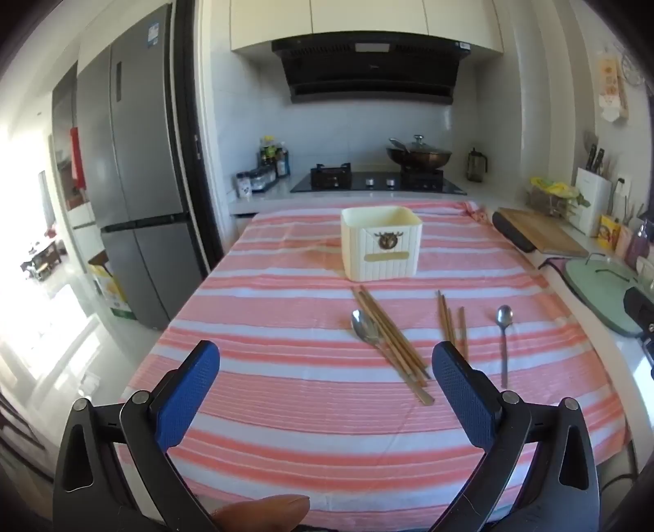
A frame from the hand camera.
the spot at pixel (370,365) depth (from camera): 35 cm
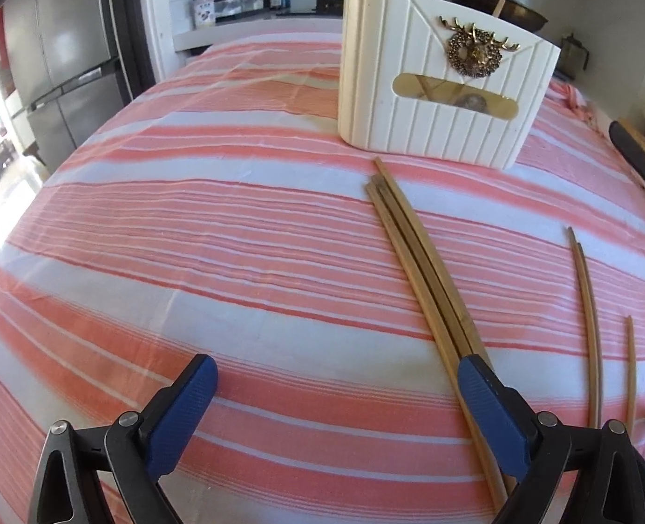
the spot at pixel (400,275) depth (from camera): 14 cm
